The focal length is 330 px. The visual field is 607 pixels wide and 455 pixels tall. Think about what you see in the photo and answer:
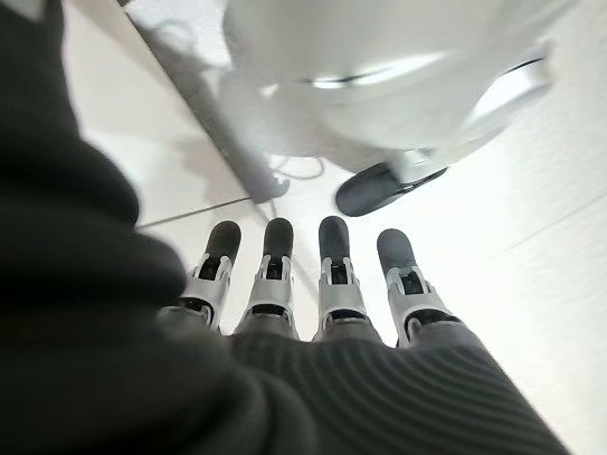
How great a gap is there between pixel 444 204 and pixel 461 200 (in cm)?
2.4

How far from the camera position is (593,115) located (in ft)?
1.688

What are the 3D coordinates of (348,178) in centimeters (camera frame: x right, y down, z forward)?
(6.9, -7.9, 53.3)

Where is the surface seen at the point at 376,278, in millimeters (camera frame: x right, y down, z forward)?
(115, 82, 542)

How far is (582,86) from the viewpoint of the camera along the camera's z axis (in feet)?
1.686

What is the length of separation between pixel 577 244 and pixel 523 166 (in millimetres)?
140

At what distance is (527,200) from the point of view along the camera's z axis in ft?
1.707

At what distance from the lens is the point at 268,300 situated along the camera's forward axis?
3.78 inches

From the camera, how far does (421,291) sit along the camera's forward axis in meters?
0.100

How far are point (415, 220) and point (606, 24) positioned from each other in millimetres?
390

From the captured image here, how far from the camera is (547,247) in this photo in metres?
0.521

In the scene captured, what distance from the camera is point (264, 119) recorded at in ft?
1.752

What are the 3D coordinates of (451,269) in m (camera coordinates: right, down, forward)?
(0.227, 0.065, 0.533)

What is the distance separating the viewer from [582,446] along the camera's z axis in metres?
0.542

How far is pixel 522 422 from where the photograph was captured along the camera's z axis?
0.189 feet

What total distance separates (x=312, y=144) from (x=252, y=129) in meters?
0.102

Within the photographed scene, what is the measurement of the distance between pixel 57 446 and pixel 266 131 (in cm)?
53.1

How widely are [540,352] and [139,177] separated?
0.614 metres
